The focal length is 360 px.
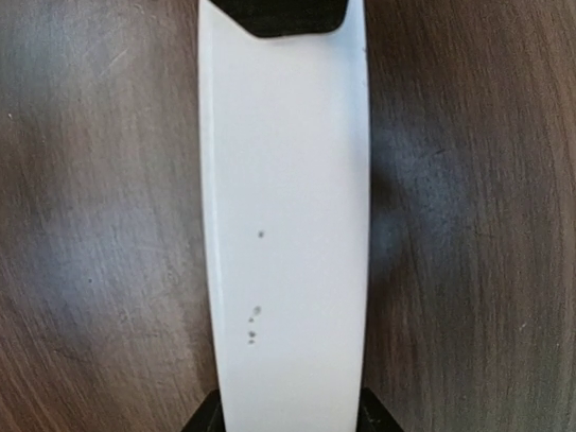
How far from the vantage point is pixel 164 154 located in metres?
0.082

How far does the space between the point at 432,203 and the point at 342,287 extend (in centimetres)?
3.8

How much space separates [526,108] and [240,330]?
9.1cm

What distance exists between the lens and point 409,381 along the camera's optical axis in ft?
0.305

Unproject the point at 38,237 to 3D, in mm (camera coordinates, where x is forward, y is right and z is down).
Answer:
(86, -71, 6)

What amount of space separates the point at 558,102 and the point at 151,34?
0.370ft

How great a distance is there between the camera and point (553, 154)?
0.082 metres

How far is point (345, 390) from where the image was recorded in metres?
0.065

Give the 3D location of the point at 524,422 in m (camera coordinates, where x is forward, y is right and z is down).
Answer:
(0.098, 0.088, 0.077)

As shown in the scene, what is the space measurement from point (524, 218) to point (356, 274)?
6.0cm

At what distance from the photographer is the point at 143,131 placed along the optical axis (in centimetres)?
8.1

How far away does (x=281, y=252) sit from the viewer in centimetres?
6.0

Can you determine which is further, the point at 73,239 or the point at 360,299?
the point at 73,239

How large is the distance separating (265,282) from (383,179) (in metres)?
0.040

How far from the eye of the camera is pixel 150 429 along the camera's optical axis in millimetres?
96

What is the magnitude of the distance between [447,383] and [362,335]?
5.3cm

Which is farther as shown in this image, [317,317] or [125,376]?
[125,376]

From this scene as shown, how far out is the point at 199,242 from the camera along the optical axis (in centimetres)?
8.6

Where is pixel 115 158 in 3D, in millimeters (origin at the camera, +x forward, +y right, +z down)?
(82, -43, -14)

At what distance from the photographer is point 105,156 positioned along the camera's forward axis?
0.270 feet

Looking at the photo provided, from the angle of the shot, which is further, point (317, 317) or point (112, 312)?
point (112, 312)
